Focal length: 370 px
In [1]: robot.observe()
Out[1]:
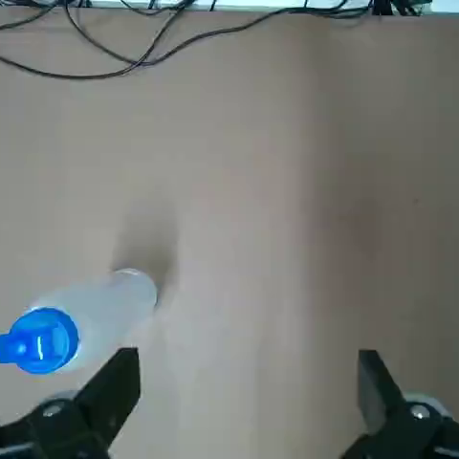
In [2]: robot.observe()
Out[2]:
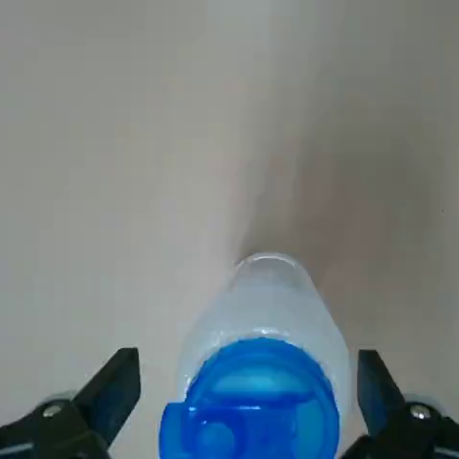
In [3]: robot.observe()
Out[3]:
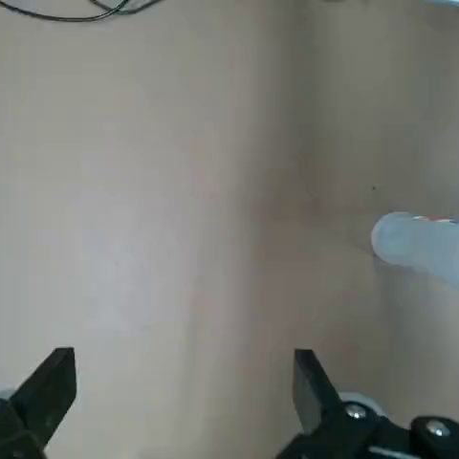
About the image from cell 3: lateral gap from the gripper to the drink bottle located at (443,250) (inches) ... 11.4 to the right
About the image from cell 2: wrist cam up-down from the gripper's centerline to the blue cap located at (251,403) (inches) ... 0.3 down
